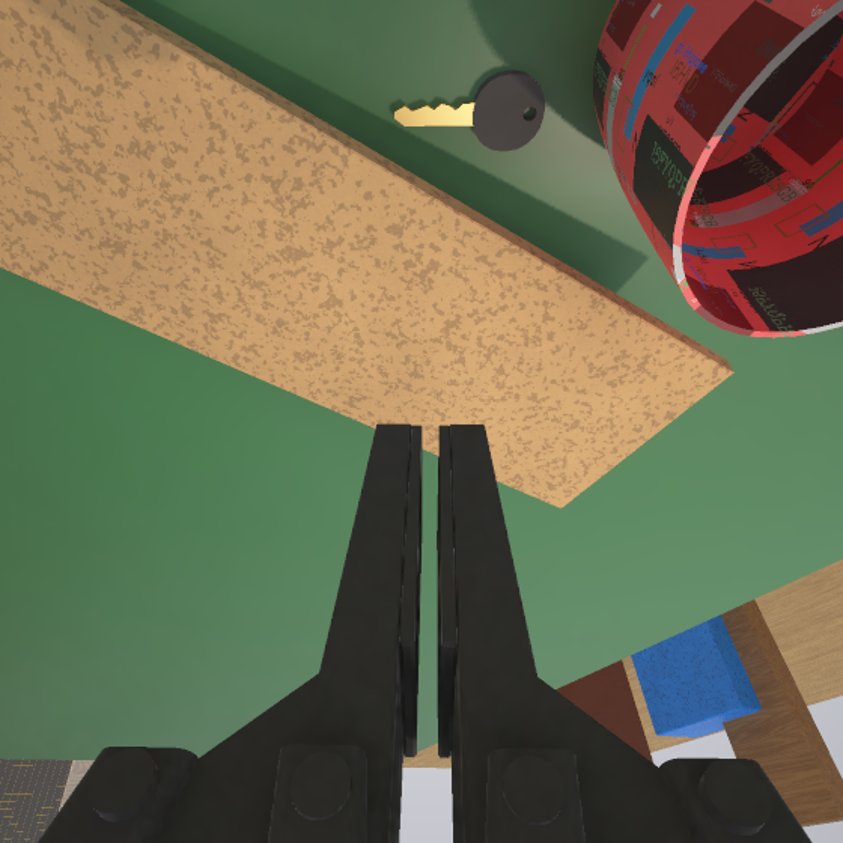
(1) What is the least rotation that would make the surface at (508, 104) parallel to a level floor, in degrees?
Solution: 0
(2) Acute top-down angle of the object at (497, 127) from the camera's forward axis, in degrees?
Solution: 76
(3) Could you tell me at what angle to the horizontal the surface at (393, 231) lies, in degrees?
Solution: 10
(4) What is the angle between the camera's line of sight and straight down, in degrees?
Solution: 49
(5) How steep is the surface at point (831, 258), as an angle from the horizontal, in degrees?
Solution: 89
